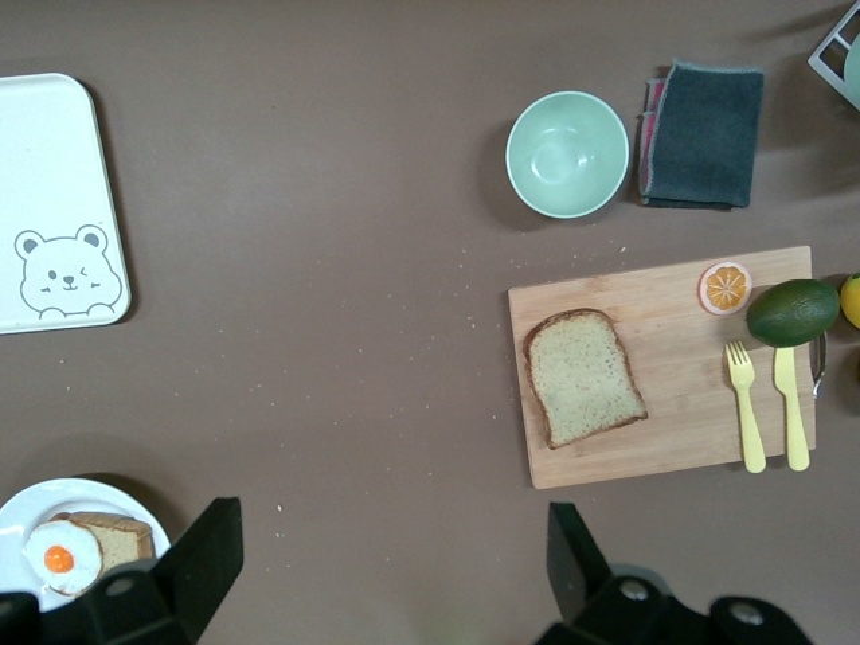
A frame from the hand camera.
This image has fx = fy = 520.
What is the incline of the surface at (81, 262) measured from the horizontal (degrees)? 1
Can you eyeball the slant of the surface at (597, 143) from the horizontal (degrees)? 51
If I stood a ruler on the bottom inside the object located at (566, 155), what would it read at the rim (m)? 0.04
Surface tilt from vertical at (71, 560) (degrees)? 87
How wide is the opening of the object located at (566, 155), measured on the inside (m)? 0.11
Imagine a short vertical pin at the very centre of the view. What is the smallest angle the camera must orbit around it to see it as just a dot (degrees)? 10
